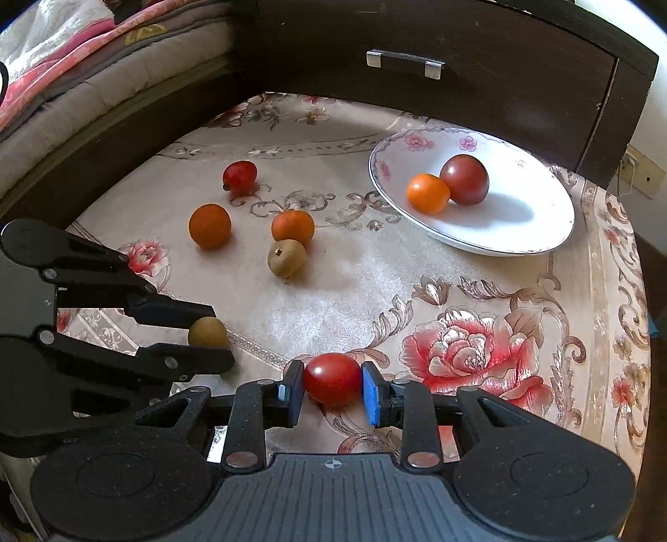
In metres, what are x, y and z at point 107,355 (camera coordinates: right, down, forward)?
(-0.097, 0.026, 0.103)

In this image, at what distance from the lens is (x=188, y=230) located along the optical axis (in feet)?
0.822

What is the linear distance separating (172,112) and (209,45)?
0.423ft

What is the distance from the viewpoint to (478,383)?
0.163 meters

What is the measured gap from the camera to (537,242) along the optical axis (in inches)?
7.76

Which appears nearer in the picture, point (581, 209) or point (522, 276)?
point (522, 276)

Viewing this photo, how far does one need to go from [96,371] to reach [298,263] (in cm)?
14.0

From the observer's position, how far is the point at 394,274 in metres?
0.214

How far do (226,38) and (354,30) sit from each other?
0.232 metres

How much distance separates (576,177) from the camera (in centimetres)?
25.8

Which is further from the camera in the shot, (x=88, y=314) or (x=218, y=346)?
(x=88, y=314)

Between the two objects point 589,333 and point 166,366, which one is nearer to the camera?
point 166,366

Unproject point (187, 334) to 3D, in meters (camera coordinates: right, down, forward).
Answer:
(-0.101, 0.028, 0.193)

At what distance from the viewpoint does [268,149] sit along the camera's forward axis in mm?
323

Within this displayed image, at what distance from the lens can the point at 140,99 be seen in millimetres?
305

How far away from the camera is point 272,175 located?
292 mm

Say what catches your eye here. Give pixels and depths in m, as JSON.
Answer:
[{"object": "dark red fruit", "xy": [464, 179], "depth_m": 0.218}, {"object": "white plate", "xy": [521, 234], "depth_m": 0.219}, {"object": "shiny red tomato", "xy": [332, 378], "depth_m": 0.137}]

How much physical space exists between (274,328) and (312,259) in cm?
6.1
